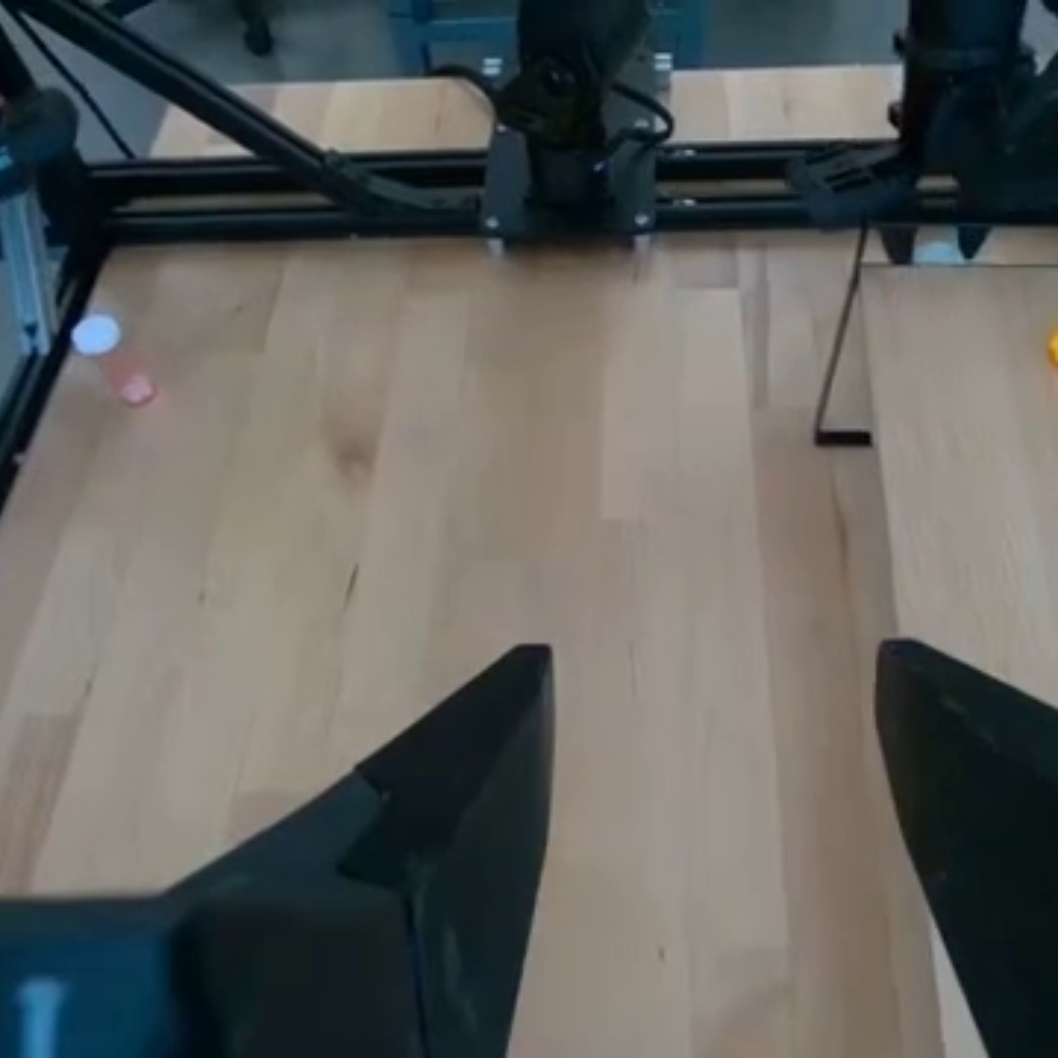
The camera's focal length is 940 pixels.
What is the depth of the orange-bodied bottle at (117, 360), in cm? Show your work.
True size ~ 6.8 cm
Edges: (82, 319), (151, 399)
Apparent size = sqrt((151 - 82)**2 + (399 - 319)**2) = 106 px
Depth = focal length * true size / apparent size = 940 * 6.8 / 106 = 60.3 cm
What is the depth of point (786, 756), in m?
0.491
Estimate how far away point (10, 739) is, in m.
0.510
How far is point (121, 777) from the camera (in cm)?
49.7
